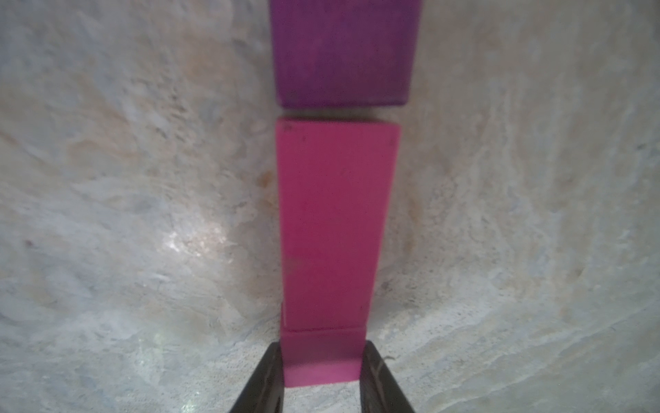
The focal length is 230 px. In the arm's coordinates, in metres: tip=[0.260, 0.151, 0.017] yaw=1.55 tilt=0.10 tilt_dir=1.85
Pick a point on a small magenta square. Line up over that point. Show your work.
Small magenta square: at (321, 361)
Spot straight below the gripper: (322, 348)
Error right in the picture ≈ -0.002 m
Error up in the picture ≈ 0.004 m
Picture right, in the arm's axes = (cos(yaw), sin(yaw)) = (cos(1.55), sin(1.55)) = (0.021, 1.000)
Picture up, in the arm's axes = (-sin(yaw), cos(yaw)) = (-1.000, 0.021)
Move = error right × picture right + error up × picture up = -0.002 × (0.021, 1.000) + 0.004 × (-1.000, 0.021) = (-0.004, -0.002) m
Target = tip + move = (0.260, 0.151) + (-0.004, -0.002) = (0.256, 0.149) m
Length of the move = √((-0.004)² + (-0.002)²) = 0.004 m
Lined up before moving (within 0.02 m)? 0.004 < 0.02, so yes
